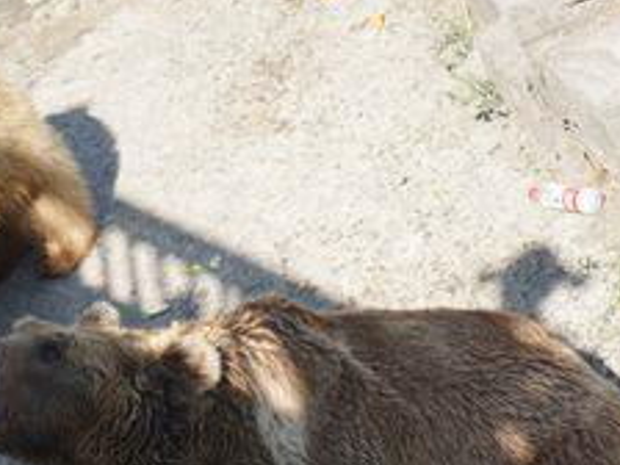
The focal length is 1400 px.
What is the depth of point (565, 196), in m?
5.551
